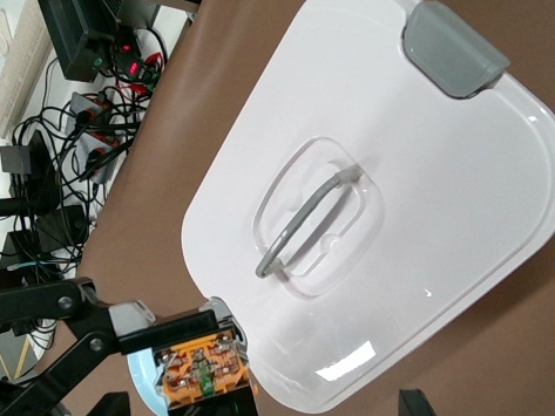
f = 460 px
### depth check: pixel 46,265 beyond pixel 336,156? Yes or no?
Yes.

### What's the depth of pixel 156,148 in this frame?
0.734 metres.

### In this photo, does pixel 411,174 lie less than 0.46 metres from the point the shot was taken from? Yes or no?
Yes.

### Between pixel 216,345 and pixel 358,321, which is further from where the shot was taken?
Pixel 358,321.

